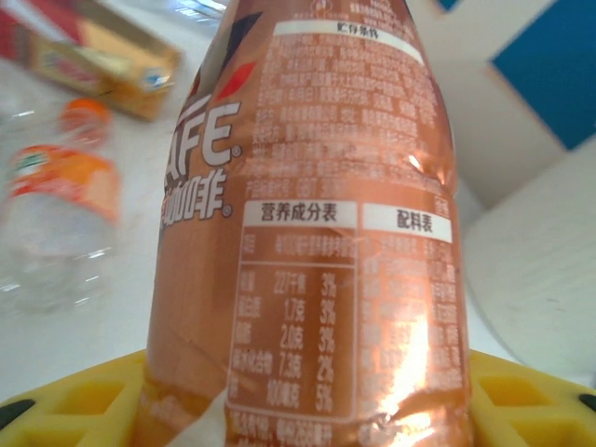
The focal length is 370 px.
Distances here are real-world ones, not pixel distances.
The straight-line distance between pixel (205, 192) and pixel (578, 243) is 40.5 centimetres.
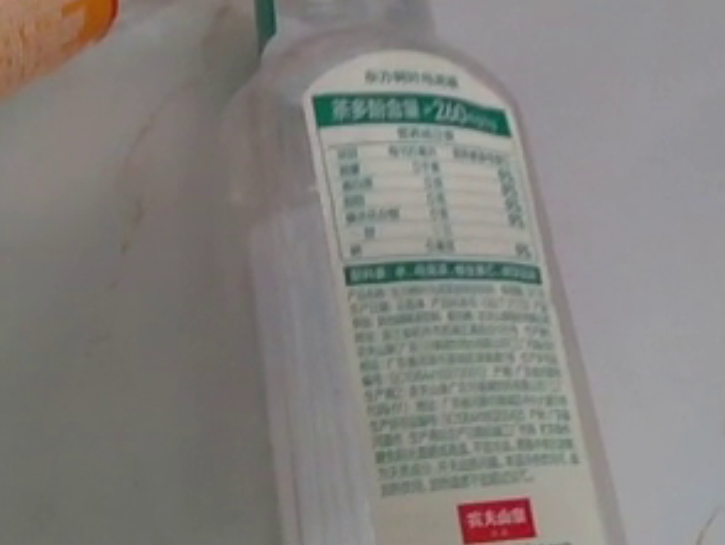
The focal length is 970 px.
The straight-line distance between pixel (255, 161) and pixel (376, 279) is 3.8 centimetres.
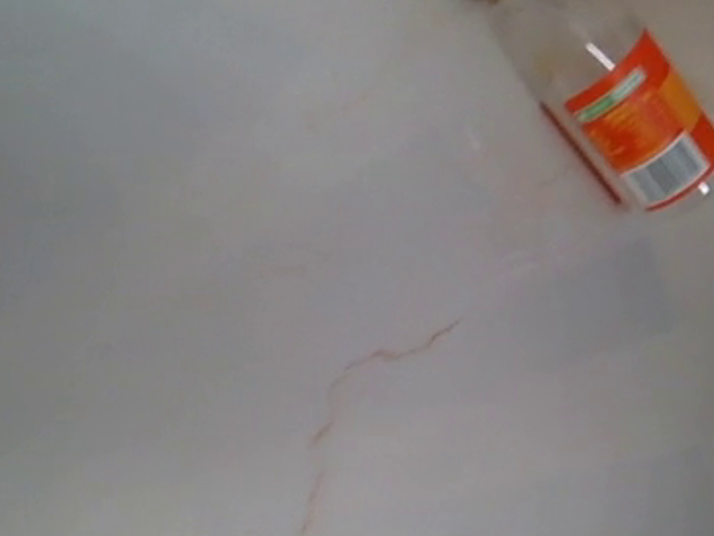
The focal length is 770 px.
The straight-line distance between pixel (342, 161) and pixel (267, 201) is 4.1 centimetres.
